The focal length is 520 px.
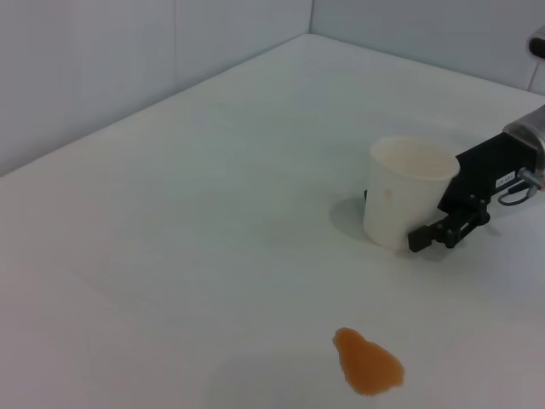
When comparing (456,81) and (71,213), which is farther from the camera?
(456,81)

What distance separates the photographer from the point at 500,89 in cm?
82.5

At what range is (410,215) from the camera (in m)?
0.429

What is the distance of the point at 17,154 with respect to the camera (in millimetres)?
502

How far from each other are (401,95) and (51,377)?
2.014 ft

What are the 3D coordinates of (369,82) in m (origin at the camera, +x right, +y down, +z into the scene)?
(0.155, -0.189, 0.789)

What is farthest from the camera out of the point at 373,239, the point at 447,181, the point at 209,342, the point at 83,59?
the point at 83,59

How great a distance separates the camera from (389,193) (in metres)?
0.422

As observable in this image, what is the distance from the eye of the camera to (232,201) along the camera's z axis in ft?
1.600

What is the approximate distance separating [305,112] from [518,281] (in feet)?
1.110

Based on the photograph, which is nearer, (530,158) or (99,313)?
(99,313)

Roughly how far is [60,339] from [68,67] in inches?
11.53

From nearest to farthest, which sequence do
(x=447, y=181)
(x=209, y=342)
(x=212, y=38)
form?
1. (x=209, y=342)
2. (x=447, y=181)
3. (x=212, y=38)

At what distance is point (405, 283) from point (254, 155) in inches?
8.81

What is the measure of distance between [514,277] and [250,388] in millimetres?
258

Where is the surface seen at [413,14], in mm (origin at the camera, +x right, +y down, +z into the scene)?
(238, -313, 850)

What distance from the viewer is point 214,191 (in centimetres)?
49.7

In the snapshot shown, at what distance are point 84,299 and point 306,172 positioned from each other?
26.9 cm

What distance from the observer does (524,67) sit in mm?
805

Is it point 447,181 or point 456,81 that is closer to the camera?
point 447,181

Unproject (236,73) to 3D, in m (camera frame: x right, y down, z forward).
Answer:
(-0.044, -0.193, 0.754)

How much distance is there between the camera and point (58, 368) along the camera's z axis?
31.9cm

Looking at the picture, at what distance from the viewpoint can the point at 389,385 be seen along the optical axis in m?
0.339
